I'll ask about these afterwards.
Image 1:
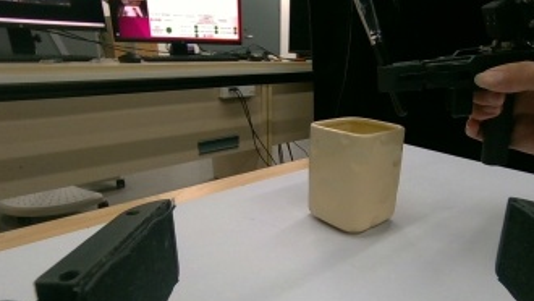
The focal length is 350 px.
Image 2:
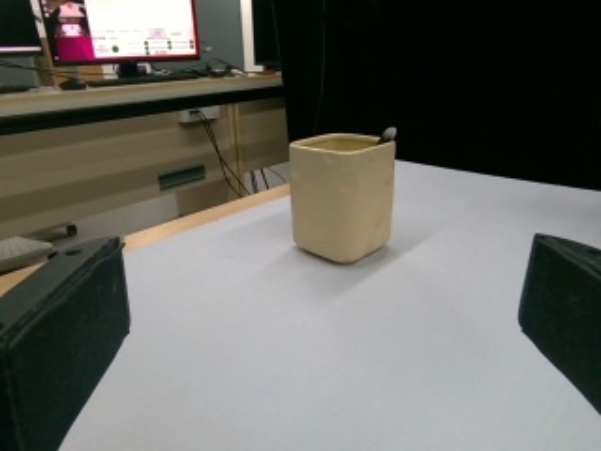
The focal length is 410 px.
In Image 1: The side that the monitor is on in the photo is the left.
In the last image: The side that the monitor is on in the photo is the left.
